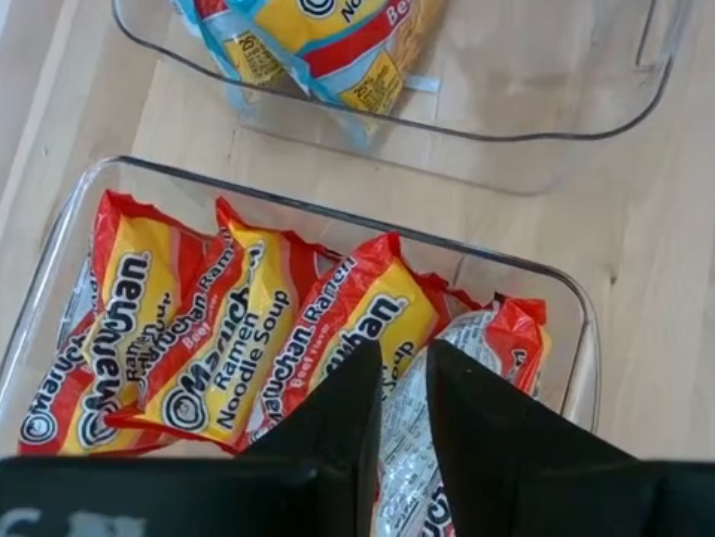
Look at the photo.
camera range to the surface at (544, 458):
5.7cm
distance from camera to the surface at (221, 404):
22.1cm
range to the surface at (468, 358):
9.3cm
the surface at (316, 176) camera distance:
31.8cm
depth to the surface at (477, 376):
8.4cm
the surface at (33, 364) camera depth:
32.9cm
